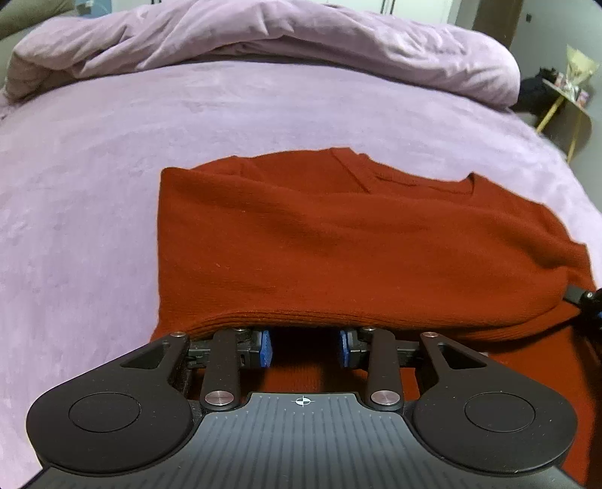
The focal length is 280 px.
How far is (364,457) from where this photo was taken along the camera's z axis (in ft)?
0.141

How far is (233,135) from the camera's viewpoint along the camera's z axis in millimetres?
298

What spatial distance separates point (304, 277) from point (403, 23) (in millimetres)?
794

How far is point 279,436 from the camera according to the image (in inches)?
1.93

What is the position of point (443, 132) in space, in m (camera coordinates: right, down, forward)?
(0.228, -0.187, 0.383)

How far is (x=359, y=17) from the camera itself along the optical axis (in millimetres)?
491

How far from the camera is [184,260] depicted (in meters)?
0.157

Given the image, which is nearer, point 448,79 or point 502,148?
point 502,148

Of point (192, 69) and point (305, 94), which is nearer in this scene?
point (305, 94)

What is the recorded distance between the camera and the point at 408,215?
7.93 inches

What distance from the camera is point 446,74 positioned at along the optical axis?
542mm

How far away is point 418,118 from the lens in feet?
1.327

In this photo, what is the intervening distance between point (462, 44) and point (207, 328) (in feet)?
3.055

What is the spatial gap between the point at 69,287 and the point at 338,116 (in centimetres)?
37.0

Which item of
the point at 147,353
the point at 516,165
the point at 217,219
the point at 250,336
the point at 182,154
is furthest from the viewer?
the point at 516,165

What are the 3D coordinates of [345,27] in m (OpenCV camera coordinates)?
(0.096, -0.493, 0.480)

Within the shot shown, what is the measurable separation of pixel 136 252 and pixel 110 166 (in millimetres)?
141

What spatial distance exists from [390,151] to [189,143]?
232 mm

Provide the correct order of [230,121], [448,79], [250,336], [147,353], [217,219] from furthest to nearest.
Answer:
[448,79] > [230,121] > [217,219] > [250,336] > [147,353]

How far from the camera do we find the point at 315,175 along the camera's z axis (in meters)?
0.245

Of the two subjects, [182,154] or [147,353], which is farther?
[182,154]

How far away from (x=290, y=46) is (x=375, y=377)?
694mm

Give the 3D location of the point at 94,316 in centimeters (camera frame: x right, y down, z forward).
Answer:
(-13.8, 4.5, 14.6)
